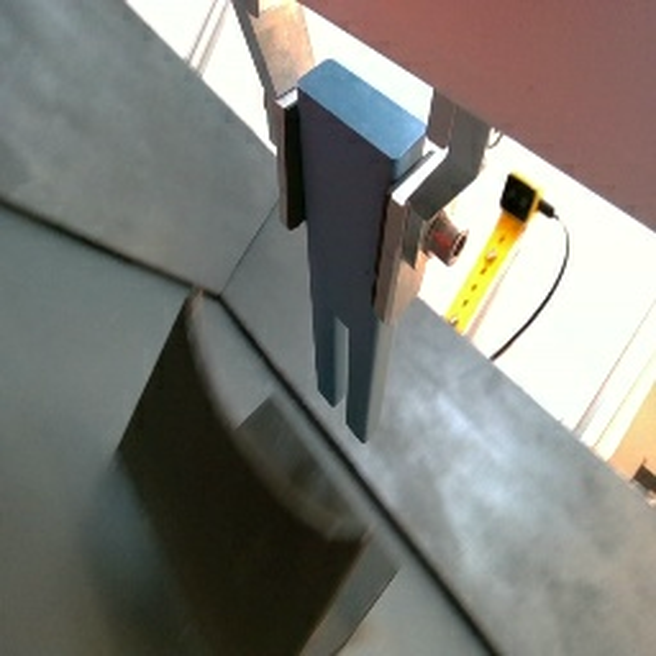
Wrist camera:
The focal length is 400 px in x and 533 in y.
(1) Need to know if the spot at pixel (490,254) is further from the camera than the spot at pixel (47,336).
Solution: Yes
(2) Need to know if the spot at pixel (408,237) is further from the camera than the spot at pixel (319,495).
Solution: No
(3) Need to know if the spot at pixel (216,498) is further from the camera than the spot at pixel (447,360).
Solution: No
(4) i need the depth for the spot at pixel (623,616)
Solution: 12.5 inches
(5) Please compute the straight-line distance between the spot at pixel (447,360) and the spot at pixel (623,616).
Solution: 8.8 inches
